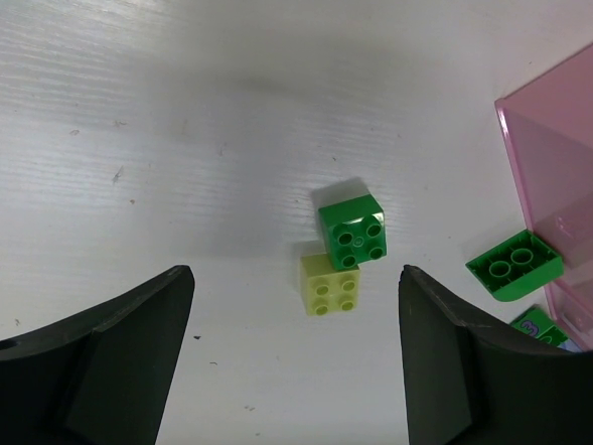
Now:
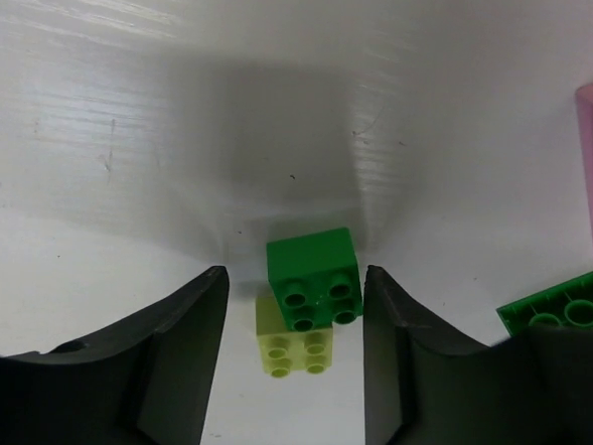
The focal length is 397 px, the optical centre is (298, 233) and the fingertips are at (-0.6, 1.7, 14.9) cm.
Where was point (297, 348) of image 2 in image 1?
[335, 287]
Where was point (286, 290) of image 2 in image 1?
[340, 231]
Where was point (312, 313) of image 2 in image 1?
[355, 251]
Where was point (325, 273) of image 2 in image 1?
[361, 218]
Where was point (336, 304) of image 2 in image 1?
[371, 243]
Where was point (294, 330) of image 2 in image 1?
[338, 269]
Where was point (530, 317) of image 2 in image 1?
[488, 266]
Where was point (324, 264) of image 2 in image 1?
[359, 213]
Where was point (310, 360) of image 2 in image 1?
[344, 298]
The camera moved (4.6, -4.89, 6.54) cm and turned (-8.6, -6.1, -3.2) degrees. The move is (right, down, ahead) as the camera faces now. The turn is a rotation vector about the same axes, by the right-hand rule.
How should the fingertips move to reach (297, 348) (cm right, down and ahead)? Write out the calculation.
Same point in image 1: (335, 287)
Lens distortion: small
Without the rotation = (335, 287) rotated by (8.6, 6.1, 3.2) degrees = (376, 231)
Shift in y = 231 − 348 = -117 px
Pixels from centre = 231 − 233 = -2 px
Depth = (focal length × move down − pixels from centre × move ahead) / shift = (397 × (-4.89) − (-2) × 6.54) / (-117) = (-1941.33 − (-13.08)) / (-117) = -1928.25 / (-117) = 16.5 cm
Right of the camera = (x − centre x) × depth / focal length = (297 − 298) × 16.5 / 397 = 0.0 cm
Down from the camera = (y − centre y) × depth / focal length = (348 − 233) × 16.5 / 397 = 4.8 cm
Offset = (right, down, depth) − fingertips = (0.0, 4.8, 16.5) − (-0.6, 1.7, 14.9) = (0.6, 3.1, 1.6) cm
Would closing now pinch that exact spot? no
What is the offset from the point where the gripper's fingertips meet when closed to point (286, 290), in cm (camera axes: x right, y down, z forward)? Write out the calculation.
Same point in image 1: (340, 231)
Lens distortion: small
Without the rotation = (340, 231) rotated by (8.6, 6.1, 3.2) degrees = (386, 174)
Shift in y = 174 − 290 = -116 px
Pixels from centre = 174 − 233 = -59 px
Depth = (focal length × move down − pixels from centre × move ahead) / shift = (397 × (-4.89) − (-59) × 6.54) / (-116) = (-1941.33 − (-385.86)) / (-116) = -1555.47 / (-116) = 13.4 cm
Right of the camera = (x − centre x) × depth / focal length = (286 − 298) × 13.4 / 397 = -0.4 cm
Down from the camera = (y − centre y) × depth / focal length = (290 − 233) × 13.4 / 397 = 1.9 cm
Offset = (right, down, depth) − fingertips = (-0.4, 1.9, 13.4) − (-0.6, 1.7, 14.9) = (0.2, 0.2, -1.5) cm
Would closing now pinch that exact spot? maybe
